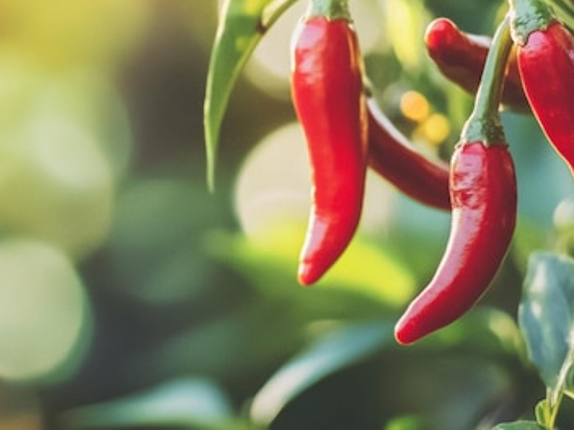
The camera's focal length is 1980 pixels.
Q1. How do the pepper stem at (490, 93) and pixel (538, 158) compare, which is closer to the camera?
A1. pepper stem at (490, 93)

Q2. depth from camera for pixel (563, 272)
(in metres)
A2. 0.459

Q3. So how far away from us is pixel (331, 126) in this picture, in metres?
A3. 0.421

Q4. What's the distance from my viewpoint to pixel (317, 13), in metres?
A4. 0.420

